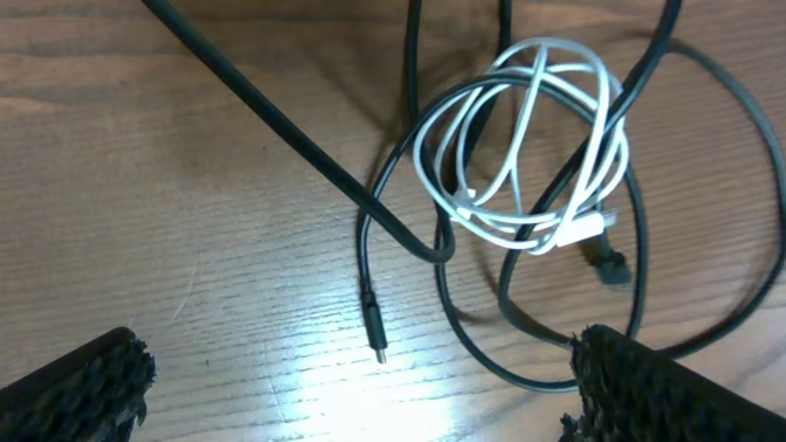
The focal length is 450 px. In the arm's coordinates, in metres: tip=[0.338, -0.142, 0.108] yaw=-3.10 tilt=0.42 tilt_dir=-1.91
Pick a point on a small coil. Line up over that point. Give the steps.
Small coil: pixel (570, 223)
Going straight down, the gripper lands at: (320, 250)
Error right in the image ~ 0.091 m
Error up in the image ~ 0.018 m
Image right, in the arm's axes = (cos(yaw), sin(yaw)) = (cos(-3.10), sin(-3.10)) = (-0.999, -0.042)
Image up, in the arm's axes = (-sin(yaw), cos(yaw)) = (0.042, -0.999)
Move = error right * image right + error up * image up = 0.091 * (-0.999, -0.042) + 0.018 * (0.042, -0.999) = (-0.090, -0.022) m
New position = tip + move = (0.338, -0.142) + (-0.090, -0.022) = (0.248, -0.164) m
Distance to move = sqrt((-0.090)**2 + (-0.022)**2) = 0.093 m
Lined up to begin with (within 0.02 m)? 0.093 >= 0.02, so no
